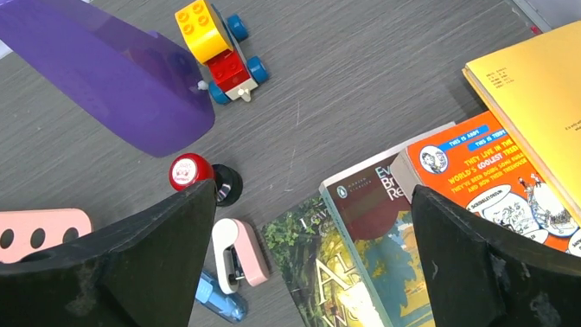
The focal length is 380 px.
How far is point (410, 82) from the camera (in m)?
0.373
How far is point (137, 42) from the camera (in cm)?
33.3
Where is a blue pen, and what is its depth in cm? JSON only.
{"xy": [226, 304], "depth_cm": 34.3}
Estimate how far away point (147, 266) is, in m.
0.094
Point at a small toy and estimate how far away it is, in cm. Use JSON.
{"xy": [213, 37], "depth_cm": 34.5}
